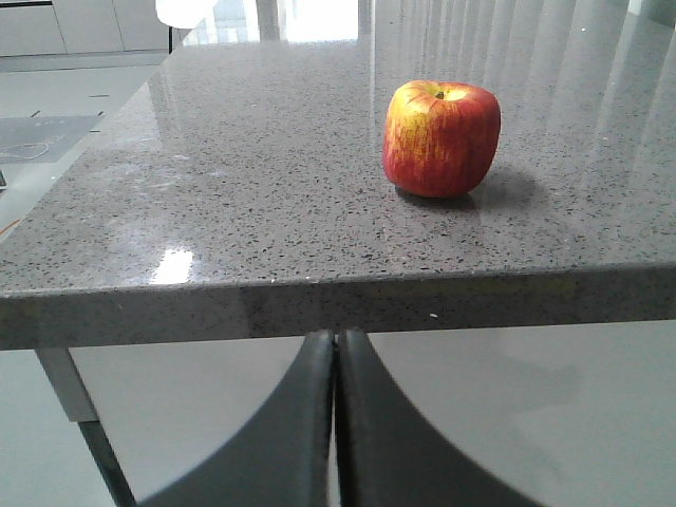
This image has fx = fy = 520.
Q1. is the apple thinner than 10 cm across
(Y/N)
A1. Y

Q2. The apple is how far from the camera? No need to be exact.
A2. 29 cm

